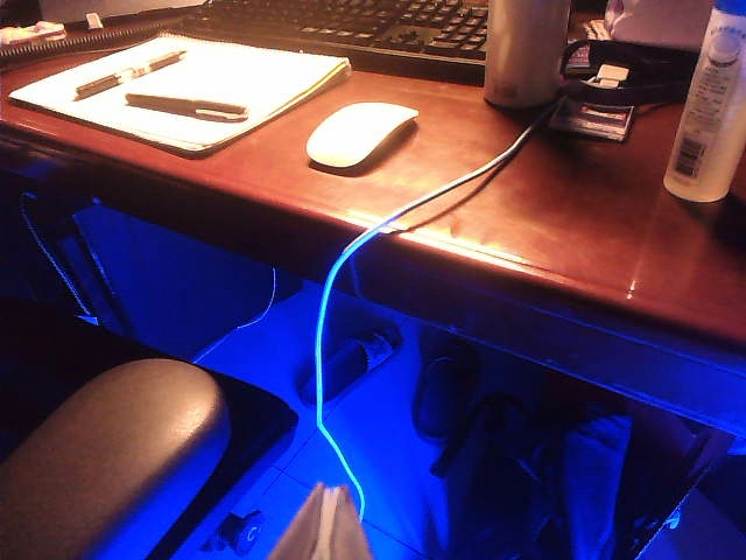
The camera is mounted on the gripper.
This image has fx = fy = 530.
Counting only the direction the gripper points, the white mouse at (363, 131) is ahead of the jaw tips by 14 inches.
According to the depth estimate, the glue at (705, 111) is 12 inches from the camera.
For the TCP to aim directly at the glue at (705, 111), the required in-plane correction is 8 inches right and 1 inch up.
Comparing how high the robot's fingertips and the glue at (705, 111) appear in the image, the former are lower.
